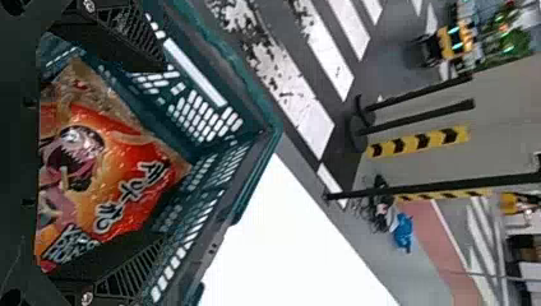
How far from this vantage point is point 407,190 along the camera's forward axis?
1577mm

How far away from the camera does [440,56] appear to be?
15.882ft

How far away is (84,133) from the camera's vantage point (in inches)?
10.00

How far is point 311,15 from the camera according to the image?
2296 mm

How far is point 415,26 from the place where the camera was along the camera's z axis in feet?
16.838

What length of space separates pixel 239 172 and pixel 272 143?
46mm

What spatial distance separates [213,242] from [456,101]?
8.952 feet

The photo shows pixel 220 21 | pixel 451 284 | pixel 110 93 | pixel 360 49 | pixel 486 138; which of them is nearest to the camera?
pixel 110 93

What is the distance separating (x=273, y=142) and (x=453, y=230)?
509.9 centimetres

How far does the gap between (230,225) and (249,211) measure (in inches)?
8.53

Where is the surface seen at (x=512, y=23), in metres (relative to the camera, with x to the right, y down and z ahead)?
(6.814, -3.625, 7.751)

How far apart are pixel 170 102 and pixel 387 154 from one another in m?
2.330

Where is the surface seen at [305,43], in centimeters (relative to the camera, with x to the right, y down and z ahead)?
(27.1, -84.0, 214.6)

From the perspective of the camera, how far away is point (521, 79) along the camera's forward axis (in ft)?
6.848

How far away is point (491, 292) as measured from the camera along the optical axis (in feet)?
17.715

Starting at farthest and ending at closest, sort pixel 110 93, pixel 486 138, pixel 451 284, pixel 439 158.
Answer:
pixel 451 284, pixel 439 158, pixel 486 138, pixel 110 93

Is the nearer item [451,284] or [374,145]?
[374,145]

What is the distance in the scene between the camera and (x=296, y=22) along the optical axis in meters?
2.103

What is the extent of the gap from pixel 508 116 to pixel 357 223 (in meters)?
1.291

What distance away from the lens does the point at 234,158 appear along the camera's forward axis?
1.035 feet

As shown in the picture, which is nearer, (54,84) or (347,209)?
(54,84)

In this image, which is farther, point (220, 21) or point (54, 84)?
point (220, 21)

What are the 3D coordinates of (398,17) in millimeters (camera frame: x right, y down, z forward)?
(2019, -2127, 4329)
